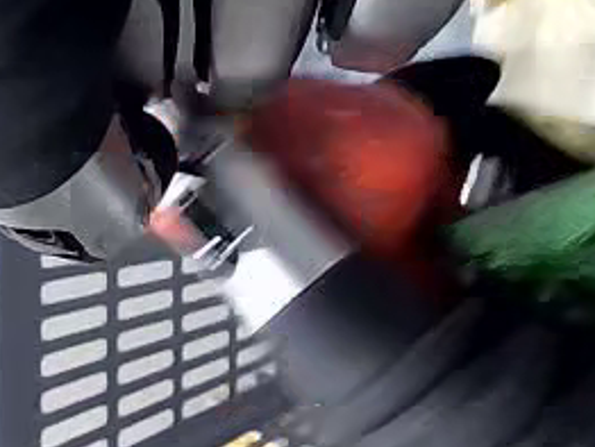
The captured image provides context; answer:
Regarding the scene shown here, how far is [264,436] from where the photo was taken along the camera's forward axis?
1.269 ft

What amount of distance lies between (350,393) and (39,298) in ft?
0.594

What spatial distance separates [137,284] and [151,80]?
0.856ft

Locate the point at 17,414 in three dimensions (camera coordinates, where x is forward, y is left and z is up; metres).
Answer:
(0.299, 0.127, -0.088)

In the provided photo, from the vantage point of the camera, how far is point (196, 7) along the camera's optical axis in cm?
10.2

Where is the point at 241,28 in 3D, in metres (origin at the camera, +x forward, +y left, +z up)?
(0.103, 0.008, 0.030)

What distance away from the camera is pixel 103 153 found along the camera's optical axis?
91 mm

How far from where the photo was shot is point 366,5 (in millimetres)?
107

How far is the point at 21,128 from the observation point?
7.0cm

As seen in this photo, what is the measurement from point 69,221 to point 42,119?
29 millimetres

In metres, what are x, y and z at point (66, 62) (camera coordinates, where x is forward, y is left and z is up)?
(0.067, 0.023, 0.017)

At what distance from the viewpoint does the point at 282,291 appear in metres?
0.172

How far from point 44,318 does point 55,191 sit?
241 millimetres

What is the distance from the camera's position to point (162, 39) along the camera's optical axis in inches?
3.90

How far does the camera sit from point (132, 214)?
10.9 cm

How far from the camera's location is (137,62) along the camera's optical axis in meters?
0.095
